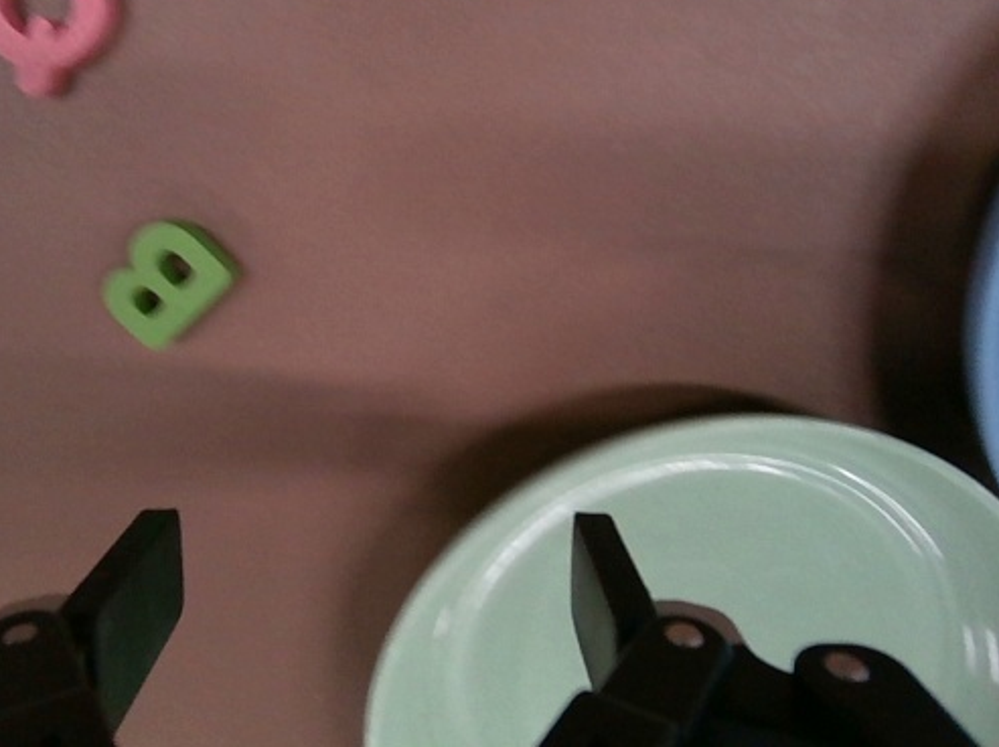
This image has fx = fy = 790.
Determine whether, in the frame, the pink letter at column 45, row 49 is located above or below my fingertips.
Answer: Above
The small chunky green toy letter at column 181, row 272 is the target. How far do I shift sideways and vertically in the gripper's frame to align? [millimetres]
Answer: 54 mm left, 57 mm up
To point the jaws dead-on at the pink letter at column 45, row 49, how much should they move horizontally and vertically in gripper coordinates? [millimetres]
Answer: 81 mm left, 113 mm up
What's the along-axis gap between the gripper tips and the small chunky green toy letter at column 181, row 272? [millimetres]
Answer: About 49 mm
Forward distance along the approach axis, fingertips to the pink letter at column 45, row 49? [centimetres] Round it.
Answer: About 3 cm
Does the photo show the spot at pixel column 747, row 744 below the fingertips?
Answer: Yes
